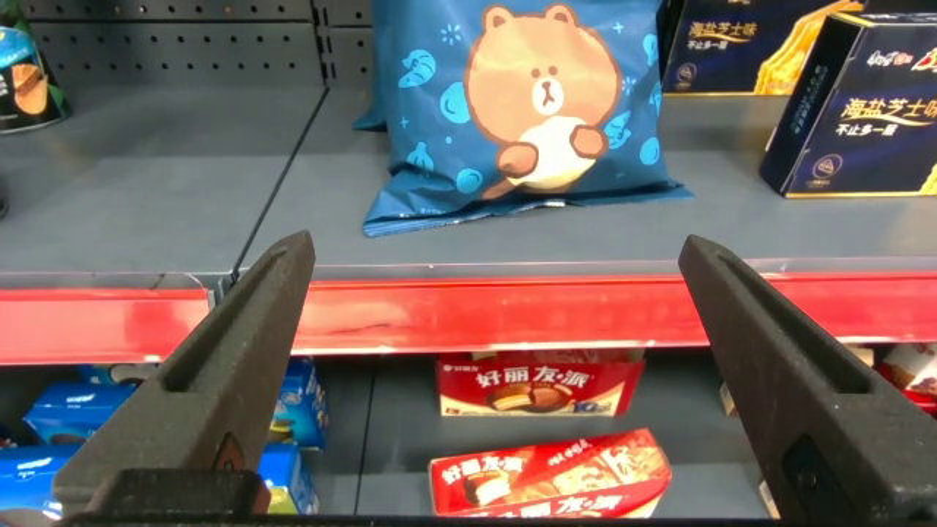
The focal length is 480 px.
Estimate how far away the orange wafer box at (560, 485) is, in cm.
48.4
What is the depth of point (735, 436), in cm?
59.9
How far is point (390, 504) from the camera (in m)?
0.559
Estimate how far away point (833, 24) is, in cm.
27.3
